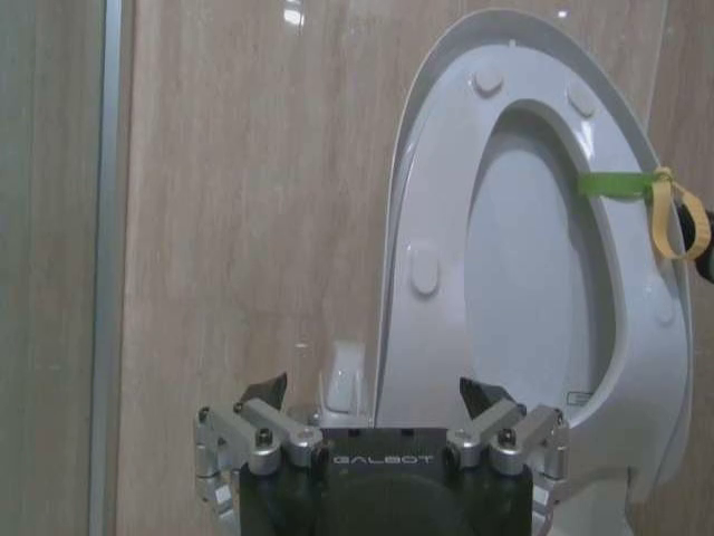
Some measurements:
Ranking the spot at pixel (531, 269) and the spot at pixel (434, 513) by depth, the farther comes out as the spot at pixel (531, 269).
The spot at pixel (495, 137) lies at roughly 487 mm from the camera.
distance from the spot at pixel (599, 212) to the spot at pixel (434, 513) is roughly 461 mm
Looking at the spot at pixel (453, 139) and the spot at pixel (195, 344), the camera sits closer to the spot at pixel (453, 139).
From the lens, the spot at pixel (599, 212) is about 461 mm away.
The camera is separated from the spot at pixel (92, 394) by 636 mm.
